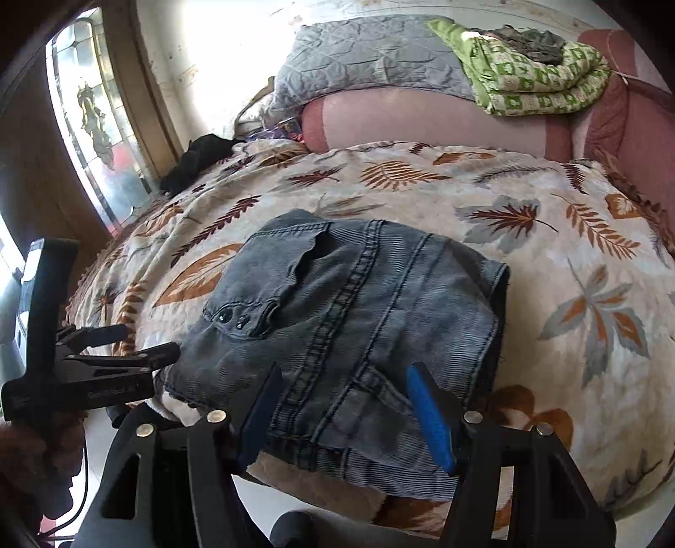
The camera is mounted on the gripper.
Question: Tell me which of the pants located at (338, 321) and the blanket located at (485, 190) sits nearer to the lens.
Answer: pants

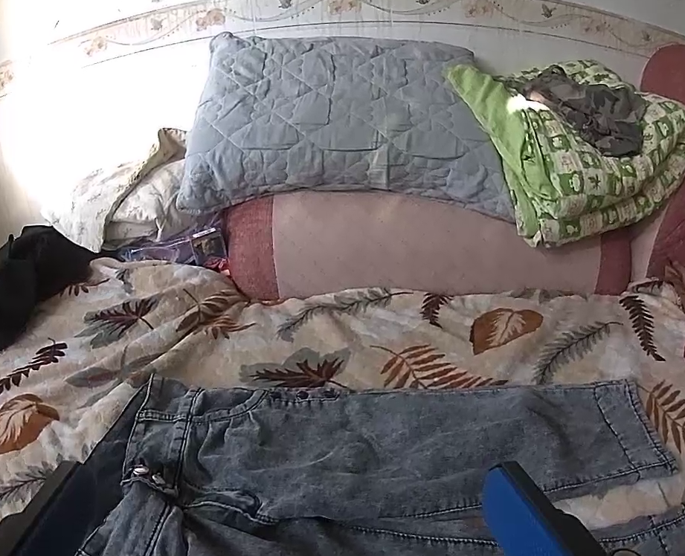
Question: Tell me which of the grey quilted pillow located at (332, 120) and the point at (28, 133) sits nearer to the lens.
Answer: grey quilted pillow located at (332, 120)

